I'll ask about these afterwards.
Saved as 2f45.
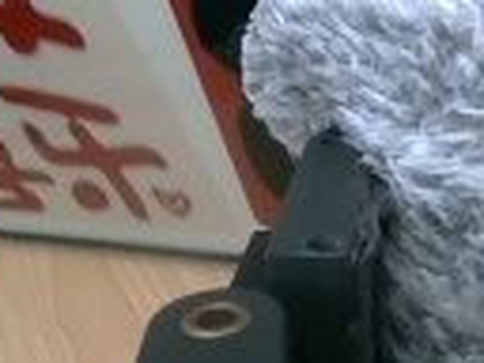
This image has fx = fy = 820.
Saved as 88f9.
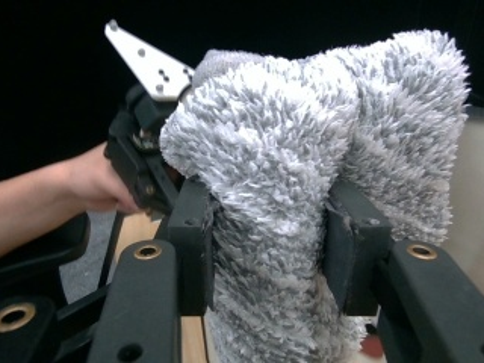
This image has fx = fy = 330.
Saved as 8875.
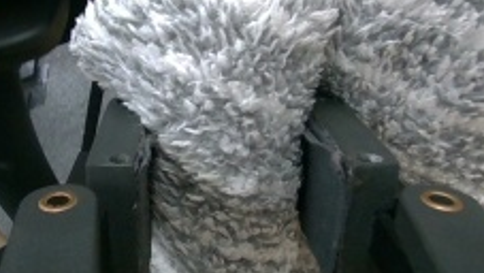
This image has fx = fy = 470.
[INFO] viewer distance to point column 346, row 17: 9 centimetres
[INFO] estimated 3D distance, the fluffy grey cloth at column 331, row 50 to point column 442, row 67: 2 centimetres
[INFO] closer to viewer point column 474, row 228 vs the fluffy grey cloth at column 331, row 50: Point column 474, row 228
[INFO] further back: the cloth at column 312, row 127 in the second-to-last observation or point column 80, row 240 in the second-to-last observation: Point column 80, row 240 in the second-to-last observation
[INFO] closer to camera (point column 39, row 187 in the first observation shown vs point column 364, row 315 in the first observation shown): Point column 364, row 315 in the first observation shown
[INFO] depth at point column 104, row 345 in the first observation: 26 centimetres
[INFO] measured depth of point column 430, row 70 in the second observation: 8 centimetres
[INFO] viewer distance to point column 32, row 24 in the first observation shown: 21 centimetres
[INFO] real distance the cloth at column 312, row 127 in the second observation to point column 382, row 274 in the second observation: 4 centimetres
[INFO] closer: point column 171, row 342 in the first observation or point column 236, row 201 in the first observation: Point column 171, row 342 in the first observation
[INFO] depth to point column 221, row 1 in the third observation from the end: 17 centimetres
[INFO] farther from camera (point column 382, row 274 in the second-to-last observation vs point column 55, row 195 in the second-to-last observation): Point column 55, row 195 in the second-to-last observation
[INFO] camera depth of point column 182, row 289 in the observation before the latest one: 7 centimetres
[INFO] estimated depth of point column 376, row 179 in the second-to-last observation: 9 centimetres
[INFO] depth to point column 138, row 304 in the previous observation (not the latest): 6 centimetres
